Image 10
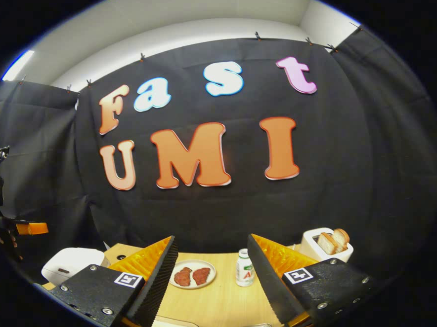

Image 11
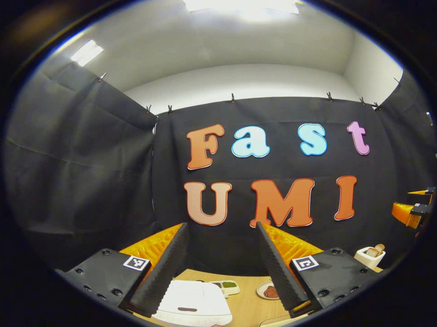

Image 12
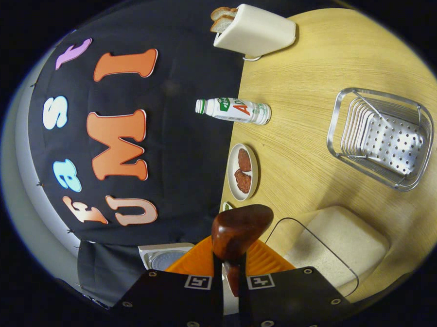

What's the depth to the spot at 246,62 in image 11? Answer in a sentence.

The picture puts the spot at 246,62 in image 11 at a depth of 1.802 m.

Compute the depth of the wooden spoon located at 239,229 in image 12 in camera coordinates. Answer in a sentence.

The wooden spoon located at 239,229 in image 12 is at a depth of 0.077 m.

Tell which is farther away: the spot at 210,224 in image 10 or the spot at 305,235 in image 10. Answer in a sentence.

Of the two, the spot at 210,224 in image 10 and the spot at 305,235 in image 10, the farther is the spot at 210,224 in image 10.

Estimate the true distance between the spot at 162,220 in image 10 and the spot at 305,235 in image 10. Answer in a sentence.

The spot at 305,235 in image 10 lies at a distance from the spot at 162,220 in image 10 of about 0.684 m.

